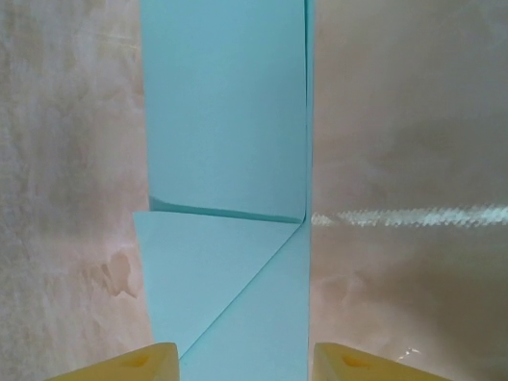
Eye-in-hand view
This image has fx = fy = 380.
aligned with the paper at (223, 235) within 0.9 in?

yes

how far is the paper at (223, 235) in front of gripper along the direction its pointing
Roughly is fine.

About 7 cm.

